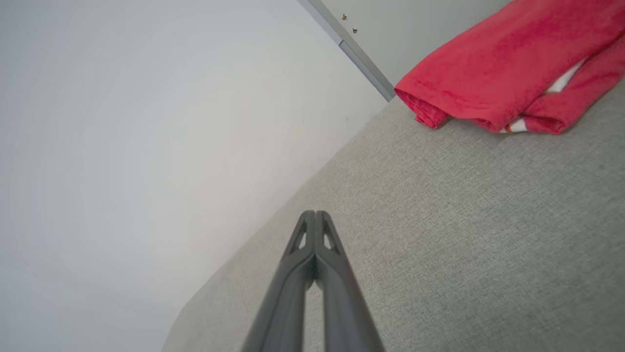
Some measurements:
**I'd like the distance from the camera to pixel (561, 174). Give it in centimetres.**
Around 14.3 centimetres.

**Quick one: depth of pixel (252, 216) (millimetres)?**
The camera is 651 millimetres from pixel (252, 216).

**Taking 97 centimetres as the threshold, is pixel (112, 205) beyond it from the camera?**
No

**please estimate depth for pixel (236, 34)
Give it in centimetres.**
Around 48.0 centimetres.

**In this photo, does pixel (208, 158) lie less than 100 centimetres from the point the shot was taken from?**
Yes

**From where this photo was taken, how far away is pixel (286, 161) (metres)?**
The camera is 0.630 metres from pixel (286, 161).

